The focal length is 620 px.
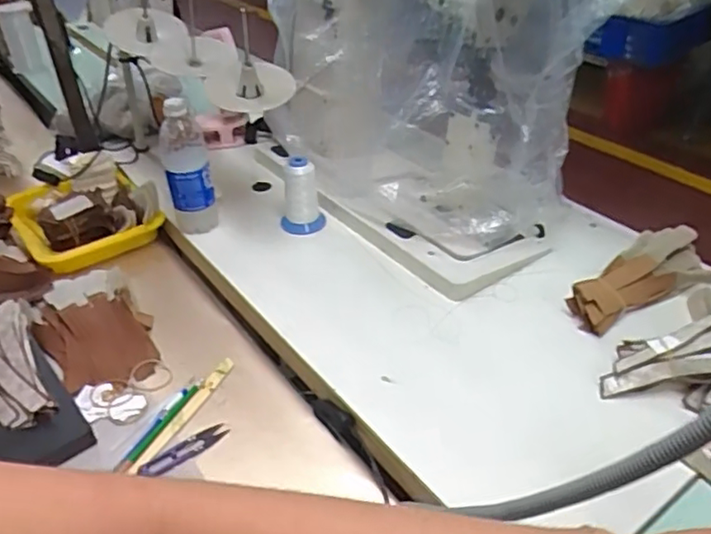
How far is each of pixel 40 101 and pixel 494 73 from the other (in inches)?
44.27

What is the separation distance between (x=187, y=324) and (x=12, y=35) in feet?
3.72

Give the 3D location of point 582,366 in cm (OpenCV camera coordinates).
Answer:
(26.1, 11.4, 70.4)

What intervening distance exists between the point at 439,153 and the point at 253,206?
320 mm

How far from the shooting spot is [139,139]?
1204 mm

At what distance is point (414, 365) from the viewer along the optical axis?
0.79 meters

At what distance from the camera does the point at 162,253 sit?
0.97 m

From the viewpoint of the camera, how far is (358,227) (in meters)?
0.94

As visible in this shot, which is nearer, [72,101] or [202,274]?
[202,274]

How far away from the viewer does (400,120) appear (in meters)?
0.86

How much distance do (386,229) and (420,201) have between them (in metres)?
0.09

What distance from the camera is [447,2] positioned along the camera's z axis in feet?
2.73

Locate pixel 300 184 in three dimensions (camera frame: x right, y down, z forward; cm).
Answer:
(-8.3, -12.4, 93.6)

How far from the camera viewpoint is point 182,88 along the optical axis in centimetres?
117.2

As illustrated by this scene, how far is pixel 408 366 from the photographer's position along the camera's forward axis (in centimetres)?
79.4

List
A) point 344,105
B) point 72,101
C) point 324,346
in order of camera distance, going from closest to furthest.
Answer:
point 324,346 < point 344,105 < point 72,101

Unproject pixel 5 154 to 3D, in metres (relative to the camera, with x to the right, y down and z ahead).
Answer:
(-0.653, -0.209, 1.166)

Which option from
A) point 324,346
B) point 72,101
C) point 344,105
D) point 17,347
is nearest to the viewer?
point 17,347

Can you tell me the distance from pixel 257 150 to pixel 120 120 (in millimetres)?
276

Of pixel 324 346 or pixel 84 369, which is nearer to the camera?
pixel 84 369

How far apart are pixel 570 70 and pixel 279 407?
0.57 m

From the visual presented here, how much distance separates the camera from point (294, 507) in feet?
0.92

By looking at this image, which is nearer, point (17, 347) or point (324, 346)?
point (17, 347)
